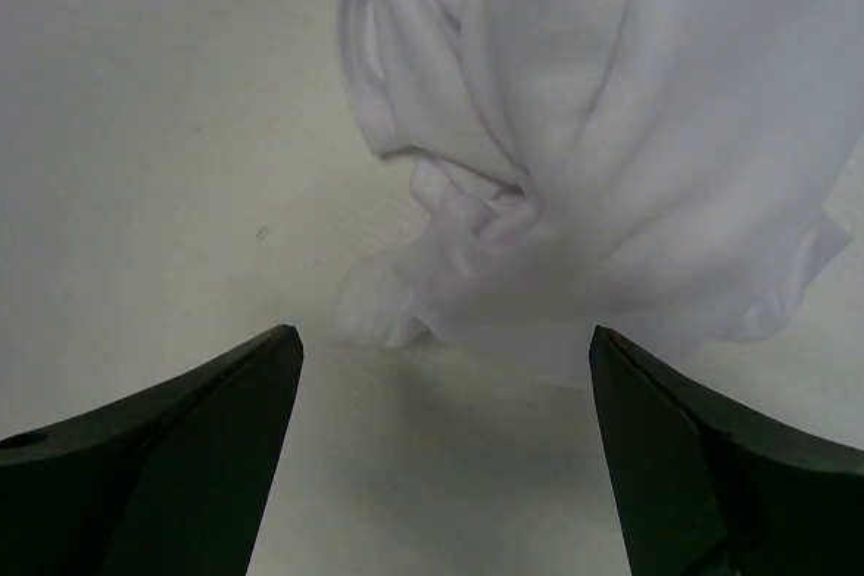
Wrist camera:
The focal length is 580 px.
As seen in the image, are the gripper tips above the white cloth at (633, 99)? no
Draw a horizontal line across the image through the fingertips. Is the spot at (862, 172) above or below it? above
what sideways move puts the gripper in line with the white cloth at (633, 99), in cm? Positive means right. +4
